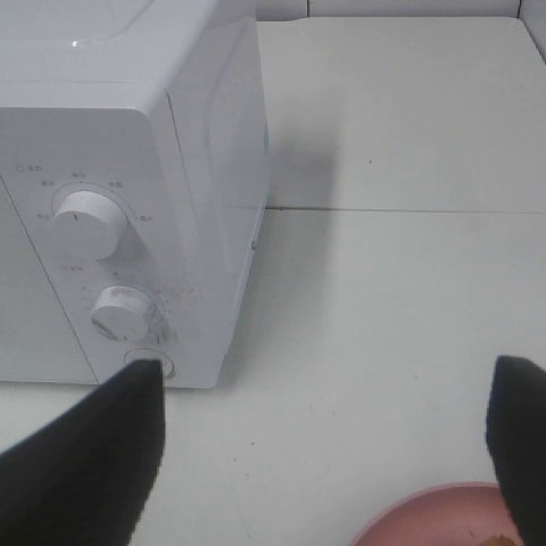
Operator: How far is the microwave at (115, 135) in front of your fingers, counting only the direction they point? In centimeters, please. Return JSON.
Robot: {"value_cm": 19.9}
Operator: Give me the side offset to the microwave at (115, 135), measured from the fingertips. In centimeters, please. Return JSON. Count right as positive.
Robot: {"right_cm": -10.5}
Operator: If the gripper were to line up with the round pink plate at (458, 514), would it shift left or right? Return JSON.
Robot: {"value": "right"}
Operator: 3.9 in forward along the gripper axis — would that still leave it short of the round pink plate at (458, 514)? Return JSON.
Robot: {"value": true}
